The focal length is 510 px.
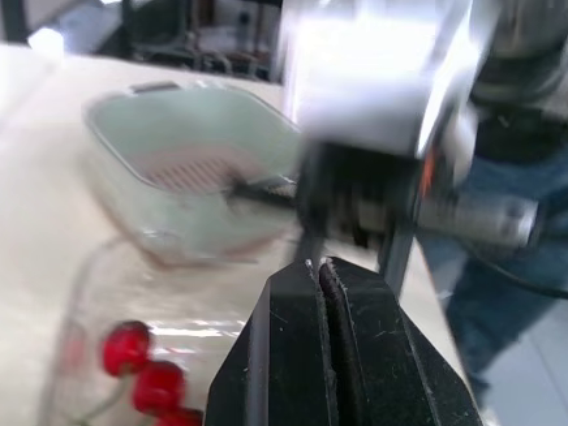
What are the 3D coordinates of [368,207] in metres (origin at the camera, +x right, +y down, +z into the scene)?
(0.027, -0.002, 0.164)

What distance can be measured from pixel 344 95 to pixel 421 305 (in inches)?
11.15

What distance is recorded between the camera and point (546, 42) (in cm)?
26.6

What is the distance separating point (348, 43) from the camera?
0.408 ft

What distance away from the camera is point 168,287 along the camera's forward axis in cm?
33.4

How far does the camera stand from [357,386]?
6.0 centimetres

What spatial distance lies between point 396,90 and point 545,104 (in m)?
0.240

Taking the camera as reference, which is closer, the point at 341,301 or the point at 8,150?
the point at 341,301

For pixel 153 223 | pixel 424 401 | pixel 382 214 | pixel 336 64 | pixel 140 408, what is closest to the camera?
pixel 424 401

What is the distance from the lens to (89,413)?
0.258 metres

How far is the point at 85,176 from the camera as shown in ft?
1.427

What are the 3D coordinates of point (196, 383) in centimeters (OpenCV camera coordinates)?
(-5.0, 9.7, 28.5)

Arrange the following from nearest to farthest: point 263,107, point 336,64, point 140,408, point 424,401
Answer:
point 424,401, point 336,64, point 140,408, point 263,107

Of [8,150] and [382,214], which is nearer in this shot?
[382,214]

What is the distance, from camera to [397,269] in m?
0.171

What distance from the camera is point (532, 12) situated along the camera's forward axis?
0.245 m

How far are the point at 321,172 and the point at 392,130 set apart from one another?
0.038m

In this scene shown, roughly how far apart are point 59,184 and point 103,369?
0.653ft

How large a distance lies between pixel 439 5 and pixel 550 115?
0.227 m

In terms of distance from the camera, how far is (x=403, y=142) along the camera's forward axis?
0.129m

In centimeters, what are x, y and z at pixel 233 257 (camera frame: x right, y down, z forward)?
(-3.6, 3.2, 37.0)

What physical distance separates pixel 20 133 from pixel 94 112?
14.3 centimetres
